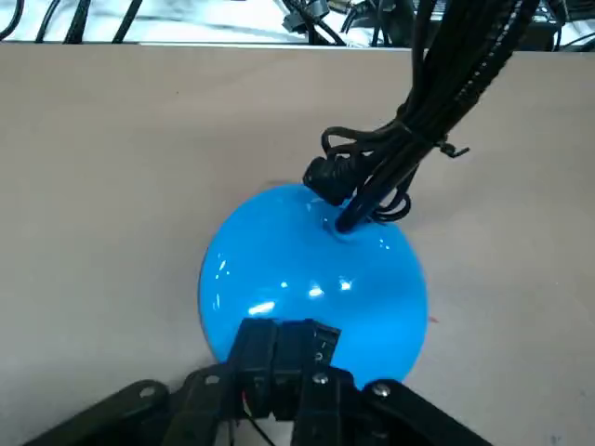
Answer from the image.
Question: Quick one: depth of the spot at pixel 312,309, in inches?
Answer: 8.1

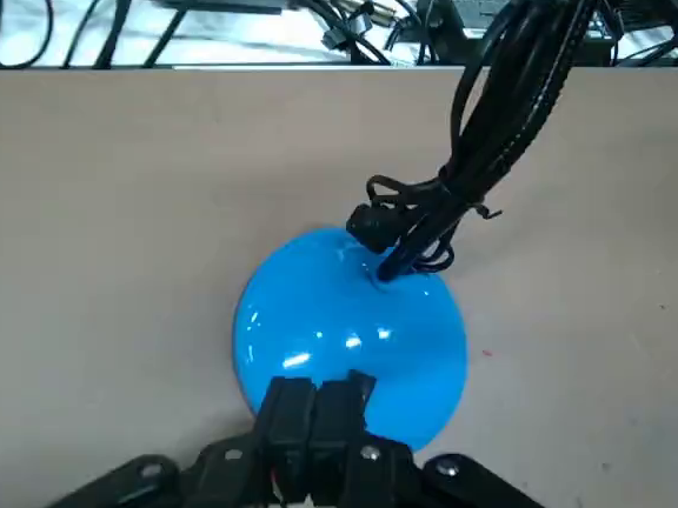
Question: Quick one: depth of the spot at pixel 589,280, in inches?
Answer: 13.4

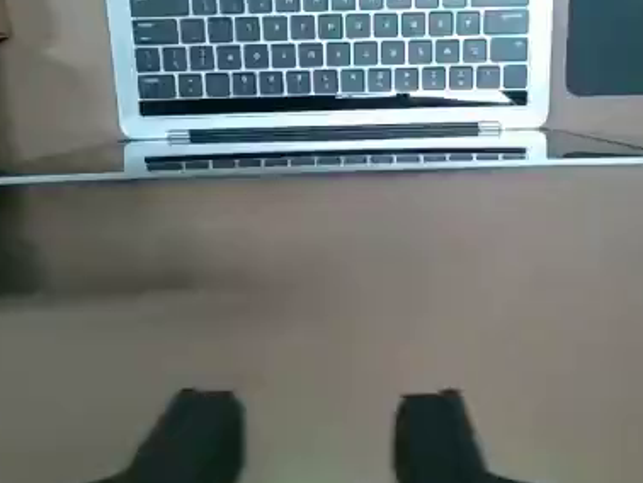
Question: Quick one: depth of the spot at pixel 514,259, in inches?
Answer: 19.5

